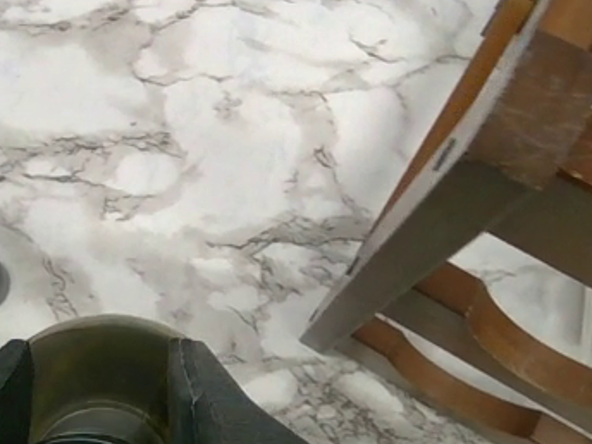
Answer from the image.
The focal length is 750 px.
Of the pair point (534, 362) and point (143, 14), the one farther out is point (143, 14).
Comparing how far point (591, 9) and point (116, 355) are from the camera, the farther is point (591, 9).
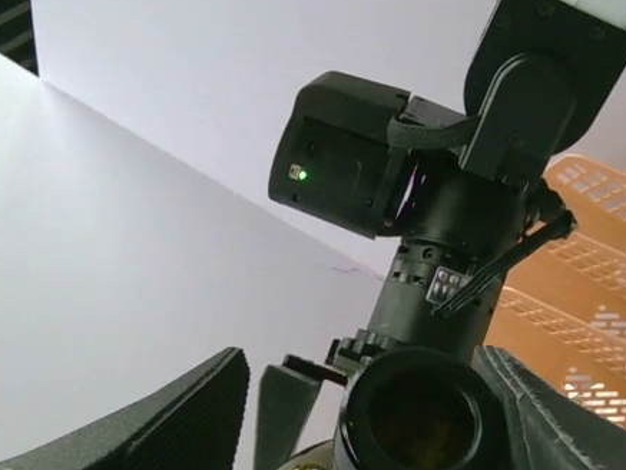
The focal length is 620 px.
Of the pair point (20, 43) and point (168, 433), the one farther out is point (20, 43).
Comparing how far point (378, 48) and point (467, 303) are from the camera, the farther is point (378, 48).
